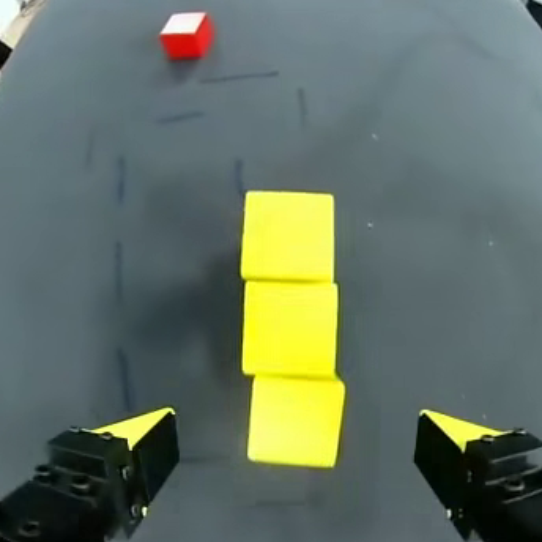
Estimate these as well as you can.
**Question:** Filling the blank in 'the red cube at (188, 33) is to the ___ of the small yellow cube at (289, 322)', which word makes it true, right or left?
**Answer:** Left

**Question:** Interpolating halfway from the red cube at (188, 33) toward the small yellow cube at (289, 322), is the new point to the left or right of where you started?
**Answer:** Right

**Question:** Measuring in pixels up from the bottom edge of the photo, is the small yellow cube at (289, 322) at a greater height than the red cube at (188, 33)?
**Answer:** No

